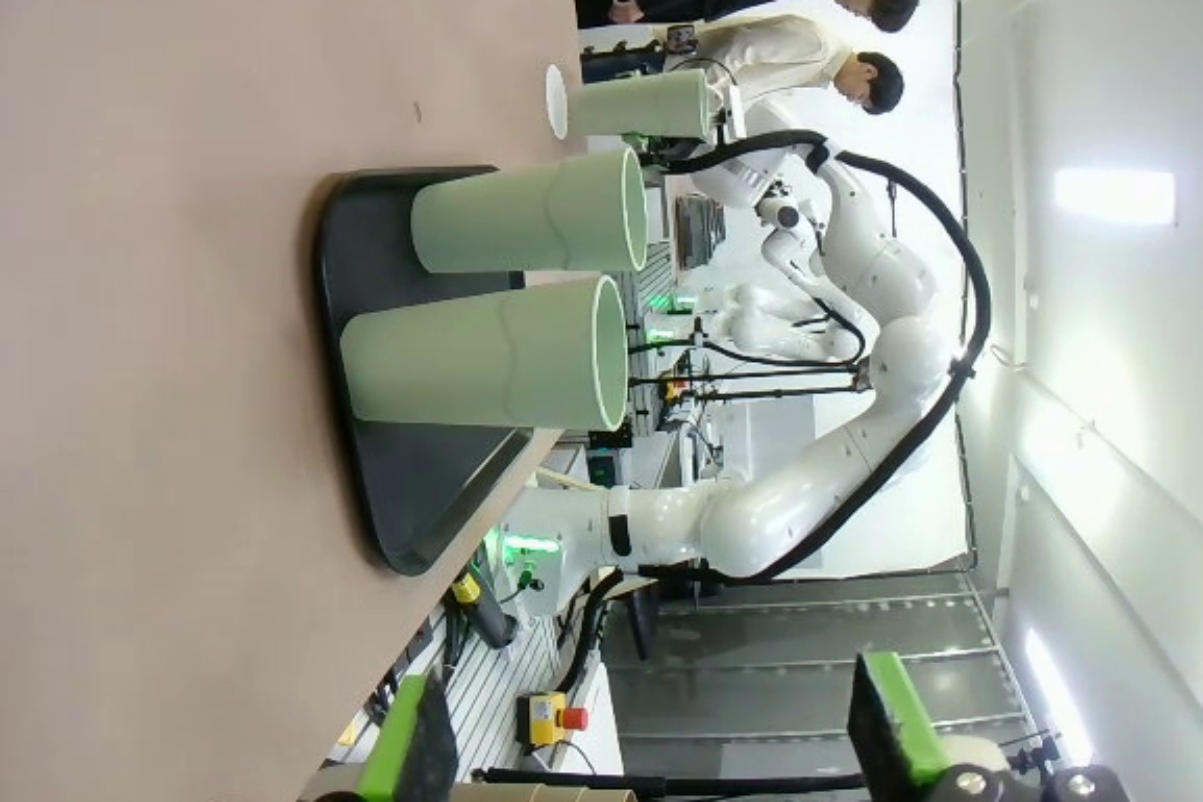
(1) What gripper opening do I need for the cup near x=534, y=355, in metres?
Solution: 0.072 m
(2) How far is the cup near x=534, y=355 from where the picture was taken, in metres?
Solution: 0.378 m
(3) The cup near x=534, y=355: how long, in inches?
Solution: 6.5 in
